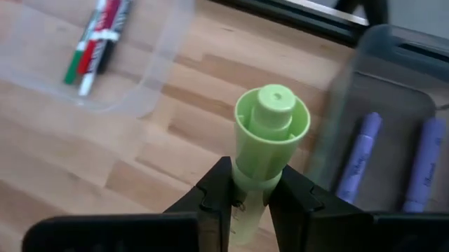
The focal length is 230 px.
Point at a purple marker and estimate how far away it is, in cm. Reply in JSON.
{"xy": [354, 169], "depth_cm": 24.9}
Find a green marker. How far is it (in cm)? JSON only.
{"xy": [271, 115], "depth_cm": 5.8}
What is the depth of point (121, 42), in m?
0.302
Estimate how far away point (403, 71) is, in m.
0.271
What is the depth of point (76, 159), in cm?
28.4
